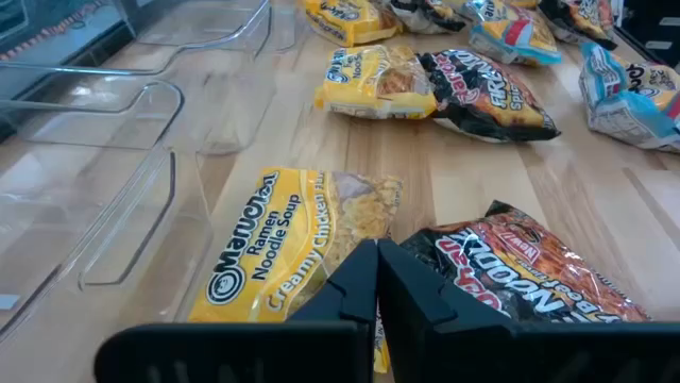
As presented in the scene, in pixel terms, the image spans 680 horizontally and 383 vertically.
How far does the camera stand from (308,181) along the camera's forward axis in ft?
0.81

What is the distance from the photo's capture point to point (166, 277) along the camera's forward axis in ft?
0.75

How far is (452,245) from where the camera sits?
207mm

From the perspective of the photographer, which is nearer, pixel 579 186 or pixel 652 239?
pixel 652 239

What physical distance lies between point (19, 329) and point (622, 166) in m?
0.42

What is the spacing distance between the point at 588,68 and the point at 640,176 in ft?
0.44

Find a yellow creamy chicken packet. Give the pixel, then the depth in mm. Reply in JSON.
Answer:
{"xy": [287, 250], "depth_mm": 206}

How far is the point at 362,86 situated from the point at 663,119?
0.879 feet

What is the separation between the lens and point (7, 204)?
270 millimetres

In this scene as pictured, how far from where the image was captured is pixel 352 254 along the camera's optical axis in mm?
91

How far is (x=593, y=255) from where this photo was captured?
24.7cm

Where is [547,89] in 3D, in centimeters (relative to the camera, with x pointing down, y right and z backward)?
(-12.7, 24.7, -41.1)

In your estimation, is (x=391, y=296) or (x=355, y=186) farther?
(x=355, y=186)

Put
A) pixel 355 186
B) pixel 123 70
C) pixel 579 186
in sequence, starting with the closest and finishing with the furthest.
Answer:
pixel 355 186
pixel 579 186
pixel 123 70

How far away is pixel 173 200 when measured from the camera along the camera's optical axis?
18.6cm

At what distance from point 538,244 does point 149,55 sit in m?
0.50

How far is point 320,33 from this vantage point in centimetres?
49.7

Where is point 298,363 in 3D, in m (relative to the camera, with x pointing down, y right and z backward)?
(0.018, -0.005, -0.036)
